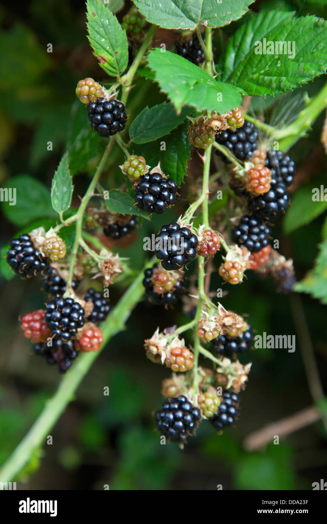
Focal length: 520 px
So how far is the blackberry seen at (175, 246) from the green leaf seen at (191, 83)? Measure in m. 0.06 meters
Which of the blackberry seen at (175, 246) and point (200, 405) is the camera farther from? point (200, 405)
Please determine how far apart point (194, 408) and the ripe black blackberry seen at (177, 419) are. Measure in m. 0.01 meters
